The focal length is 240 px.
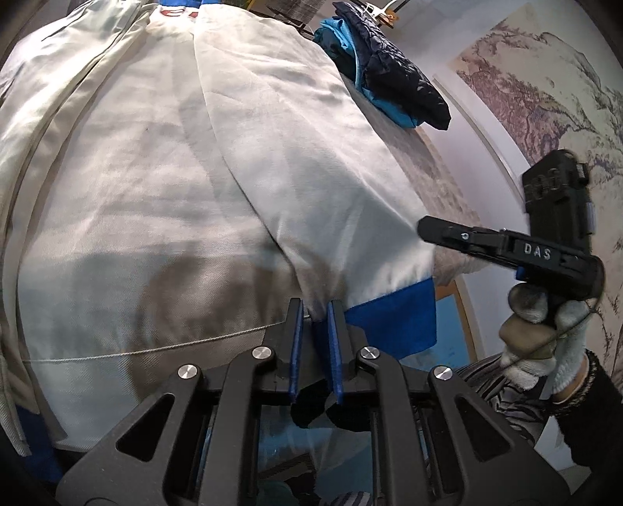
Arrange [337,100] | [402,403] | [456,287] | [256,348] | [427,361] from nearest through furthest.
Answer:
1. [402,403]
2. [256,348]
3. [337,100]
4. [427,361]
5. [456,287]

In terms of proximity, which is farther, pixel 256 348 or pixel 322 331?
pixel 322 331

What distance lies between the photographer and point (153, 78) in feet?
0.44

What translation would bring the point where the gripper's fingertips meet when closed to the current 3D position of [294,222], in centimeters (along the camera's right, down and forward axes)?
(-1.0, -4.9, 0.5)

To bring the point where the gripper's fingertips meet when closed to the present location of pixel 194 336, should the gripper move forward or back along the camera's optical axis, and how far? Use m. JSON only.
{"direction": "back", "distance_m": 0.039}

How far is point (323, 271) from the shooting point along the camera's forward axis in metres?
0.14

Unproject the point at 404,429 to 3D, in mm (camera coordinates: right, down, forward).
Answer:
(24, 47, 45)

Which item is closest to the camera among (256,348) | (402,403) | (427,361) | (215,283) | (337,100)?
(402,403)

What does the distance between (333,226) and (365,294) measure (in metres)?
0.05

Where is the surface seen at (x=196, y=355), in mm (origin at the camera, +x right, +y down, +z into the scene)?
(-51, 48, 89)

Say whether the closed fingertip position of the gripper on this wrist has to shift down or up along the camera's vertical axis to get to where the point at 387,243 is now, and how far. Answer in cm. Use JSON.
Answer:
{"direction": "up", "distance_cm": 3.7}

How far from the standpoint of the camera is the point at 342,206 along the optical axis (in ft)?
0.48

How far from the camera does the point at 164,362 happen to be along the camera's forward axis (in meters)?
0.08

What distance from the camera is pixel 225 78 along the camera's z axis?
0.505 feet

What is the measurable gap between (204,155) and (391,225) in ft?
0.44

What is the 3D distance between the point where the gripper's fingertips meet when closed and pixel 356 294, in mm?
31

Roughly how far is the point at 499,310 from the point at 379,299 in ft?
3.81

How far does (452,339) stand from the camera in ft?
2.71

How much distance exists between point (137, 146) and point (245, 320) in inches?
4.79

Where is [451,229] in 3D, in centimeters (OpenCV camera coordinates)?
(9.7, -1.3, 14.7)

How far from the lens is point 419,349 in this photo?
0.15m

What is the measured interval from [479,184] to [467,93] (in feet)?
1.68

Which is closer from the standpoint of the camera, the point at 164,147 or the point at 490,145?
the point at 164,147

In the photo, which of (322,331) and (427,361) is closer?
(322,331)

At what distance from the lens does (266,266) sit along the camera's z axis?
0.420 feet

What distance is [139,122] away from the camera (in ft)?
0.37

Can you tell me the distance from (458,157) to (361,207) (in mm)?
1207
